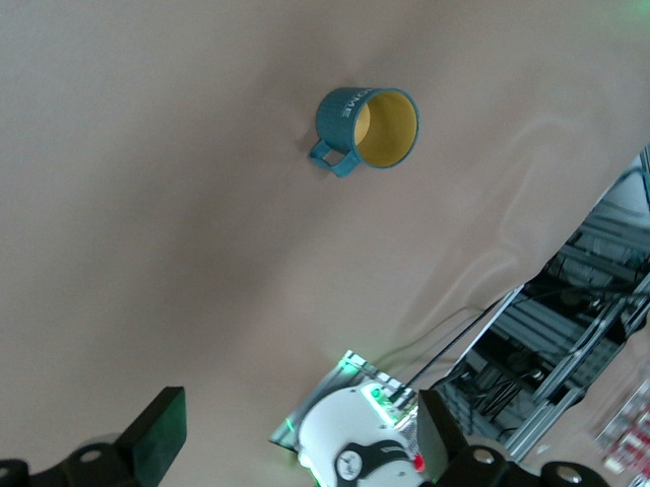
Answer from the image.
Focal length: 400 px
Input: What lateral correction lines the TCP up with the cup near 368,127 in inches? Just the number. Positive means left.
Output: -2.3
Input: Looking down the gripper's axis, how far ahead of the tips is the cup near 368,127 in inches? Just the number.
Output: 12.6
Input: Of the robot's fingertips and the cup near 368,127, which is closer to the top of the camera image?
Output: the cup near 368,127
